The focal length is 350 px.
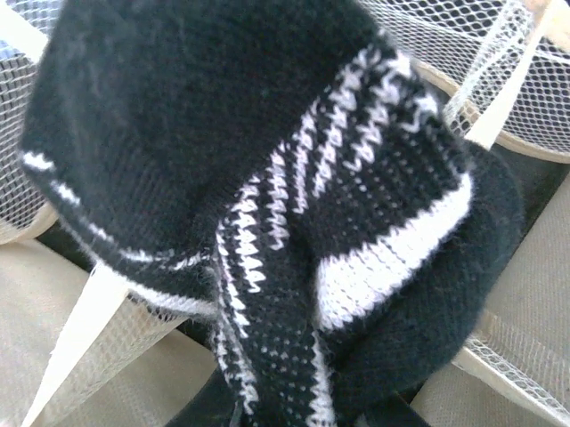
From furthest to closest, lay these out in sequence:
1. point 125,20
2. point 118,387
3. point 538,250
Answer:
point 538,250, point 118,387, point 125,20

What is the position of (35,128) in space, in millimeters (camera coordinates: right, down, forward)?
(-38, -13, 52)

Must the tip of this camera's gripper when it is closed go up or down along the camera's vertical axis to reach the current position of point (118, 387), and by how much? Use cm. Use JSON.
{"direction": "down", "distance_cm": 3.5}

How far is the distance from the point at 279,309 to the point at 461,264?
3.2 cm

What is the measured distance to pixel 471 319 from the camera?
2.33 inches

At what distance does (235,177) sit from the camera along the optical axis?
0.195ft

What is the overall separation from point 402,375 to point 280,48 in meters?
0.06

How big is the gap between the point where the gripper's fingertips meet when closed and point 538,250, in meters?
0.14

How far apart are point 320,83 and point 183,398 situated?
14.1 centimetres

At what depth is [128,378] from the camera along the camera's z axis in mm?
140

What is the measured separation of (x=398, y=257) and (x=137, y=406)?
0.14 m

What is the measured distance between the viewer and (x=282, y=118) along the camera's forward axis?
2.17 inches

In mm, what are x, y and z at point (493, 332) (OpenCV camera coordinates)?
(96, 55, 161)

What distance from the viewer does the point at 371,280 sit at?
57 mm

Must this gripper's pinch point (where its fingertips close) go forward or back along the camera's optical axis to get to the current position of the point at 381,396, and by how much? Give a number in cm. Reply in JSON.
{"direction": "back", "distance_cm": 3.6}

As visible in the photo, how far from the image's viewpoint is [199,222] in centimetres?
6.2

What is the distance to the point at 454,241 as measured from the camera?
59 millimetres

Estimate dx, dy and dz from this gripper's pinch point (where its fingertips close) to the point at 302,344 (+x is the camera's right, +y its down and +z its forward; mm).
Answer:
(0, -13, -37)

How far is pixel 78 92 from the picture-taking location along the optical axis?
4.8cm

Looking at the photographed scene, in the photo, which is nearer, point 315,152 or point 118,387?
point 315,152

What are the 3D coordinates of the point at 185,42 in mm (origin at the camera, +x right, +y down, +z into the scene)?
(-13, -22, 45)

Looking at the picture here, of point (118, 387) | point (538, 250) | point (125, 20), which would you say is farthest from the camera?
point (538, 250)

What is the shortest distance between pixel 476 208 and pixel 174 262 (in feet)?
0.18

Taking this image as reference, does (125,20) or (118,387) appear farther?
(118,387)

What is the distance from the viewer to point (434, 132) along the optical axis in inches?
1.97

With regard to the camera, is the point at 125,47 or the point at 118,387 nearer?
the point at 125,47
